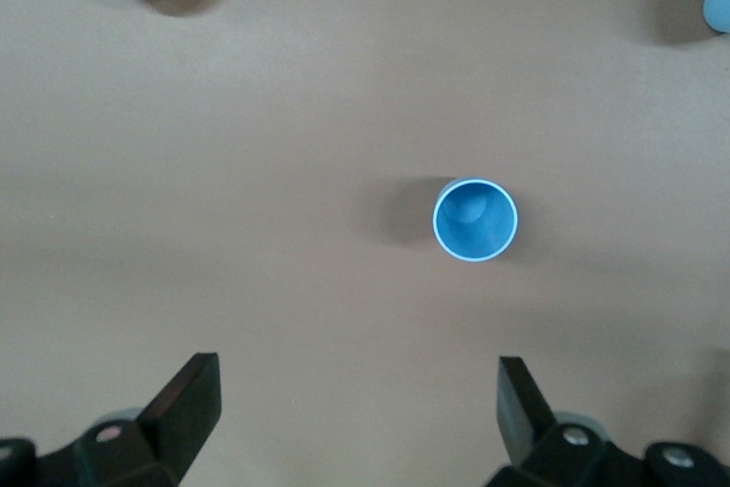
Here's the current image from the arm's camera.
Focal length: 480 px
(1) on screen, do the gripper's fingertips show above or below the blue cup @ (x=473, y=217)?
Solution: below
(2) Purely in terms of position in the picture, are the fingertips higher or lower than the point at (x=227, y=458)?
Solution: higher
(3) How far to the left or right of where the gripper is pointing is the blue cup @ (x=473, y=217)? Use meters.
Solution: 0.106 right
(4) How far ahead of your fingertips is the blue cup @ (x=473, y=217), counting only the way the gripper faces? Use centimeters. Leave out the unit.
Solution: 38.3
